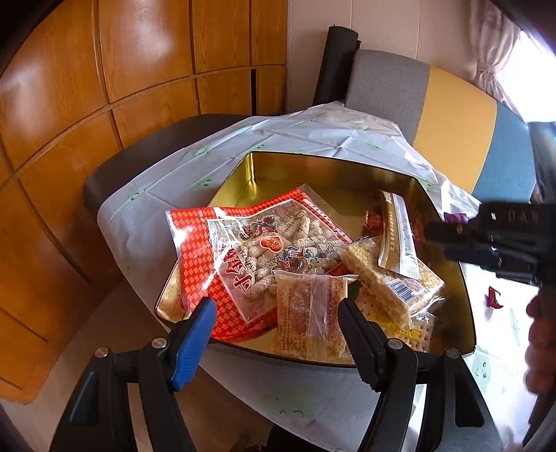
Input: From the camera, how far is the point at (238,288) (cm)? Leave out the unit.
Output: 20.2
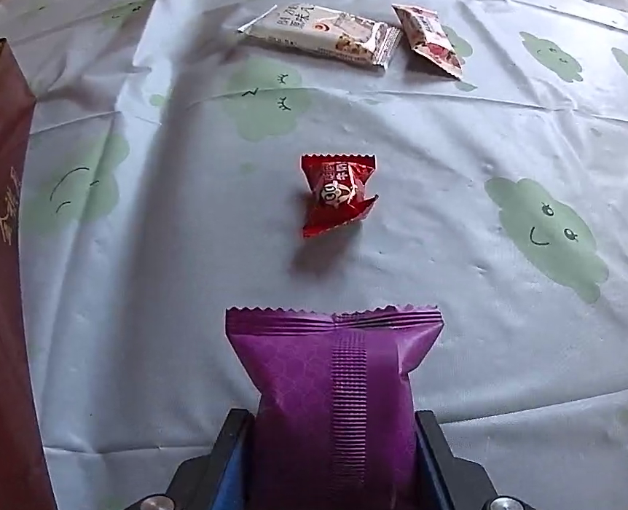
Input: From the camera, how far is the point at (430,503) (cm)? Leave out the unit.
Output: 7.9
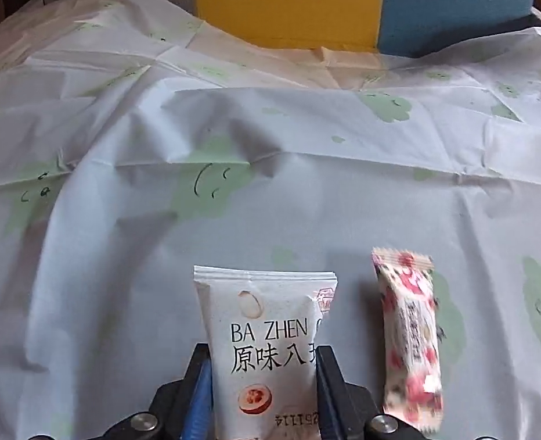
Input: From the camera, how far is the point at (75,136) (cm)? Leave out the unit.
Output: 22.6
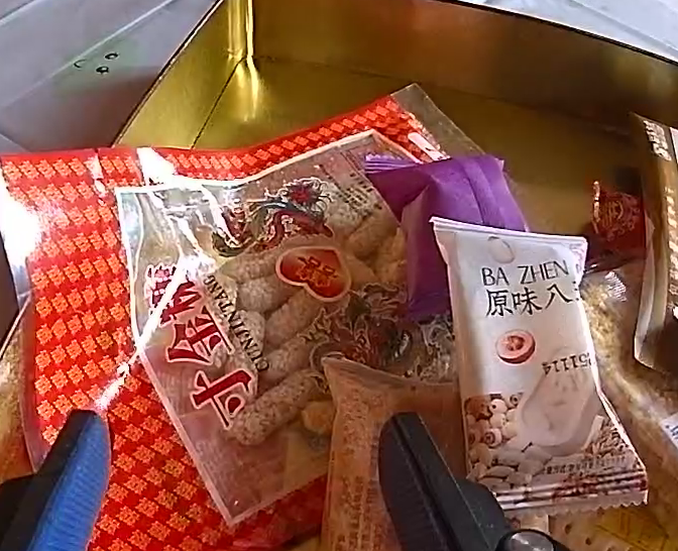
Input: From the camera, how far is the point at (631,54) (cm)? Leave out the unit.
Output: 28.2
